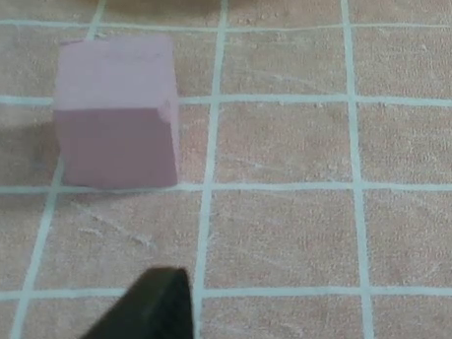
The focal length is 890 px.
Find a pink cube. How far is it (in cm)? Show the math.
Pixel: (116, 120)
Edge pixels: (113, 37), (118, 188)
Apparent size = √((118 − 113)² + (188 − 37)²) = 151 px
True size ≈ 4.7 cm
Depth = focal length × true size / apparent size = 890 × 4.7 / 151 = 27.7 cm
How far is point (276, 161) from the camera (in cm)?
29.4
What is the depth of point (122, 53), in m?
0.278
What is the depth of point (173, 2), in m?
0.355
